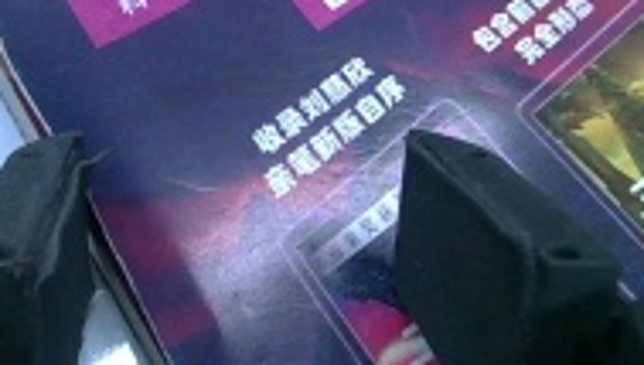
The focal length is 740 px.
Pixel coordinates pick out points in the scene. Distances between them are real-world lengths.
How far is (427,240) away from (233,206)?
26 mm

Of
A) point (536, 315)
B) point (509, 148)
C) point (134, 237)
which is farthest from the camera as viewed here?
point (509, 148)

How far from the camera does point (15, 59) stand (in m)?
0.103

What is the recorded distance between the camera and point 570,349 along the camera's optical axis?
7.7cm

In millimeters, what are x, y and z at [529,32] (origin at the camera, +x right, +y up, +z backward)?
(34, 25, -132)

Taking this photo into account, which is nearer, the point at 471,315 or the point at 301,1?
the point at 471,315

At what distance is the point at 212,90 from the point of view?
0.112 m

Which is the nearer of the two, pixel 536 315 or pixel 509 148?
pixel 536 315

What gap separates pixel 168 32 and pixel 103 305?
44mm

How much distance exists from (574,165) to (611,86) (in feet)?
0.059

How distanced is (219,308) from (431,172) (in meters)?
0.031

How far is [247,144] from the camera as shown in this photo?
0.108 m

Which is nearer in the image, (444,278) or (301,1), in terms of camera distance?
(444,278)

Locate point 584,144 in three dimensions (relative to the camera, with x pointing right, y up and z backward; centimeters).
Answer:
(3.7, 0.6, -11.7)

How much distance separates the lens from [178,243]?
0.318ft

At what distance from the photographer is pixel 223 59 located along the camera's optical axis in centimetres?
11.6

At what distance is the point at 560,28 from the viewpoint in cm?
13.4

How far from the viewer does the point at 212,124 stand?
108 mm

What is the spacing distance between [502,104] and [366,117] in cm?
2.2

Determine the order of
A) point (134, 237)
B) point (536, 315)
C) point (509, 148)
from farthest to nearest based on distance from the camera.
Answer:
1. point (509, 148)
2. point (134, 237)
3. point (536, 315)

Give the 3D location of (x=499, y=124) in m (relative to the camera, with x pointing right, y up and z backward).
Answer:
(0.026, 0.009, -0.119)

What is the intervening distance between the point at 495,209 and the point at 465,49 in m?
0.052

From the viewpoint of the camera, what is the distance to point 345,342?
9.8 centimetres
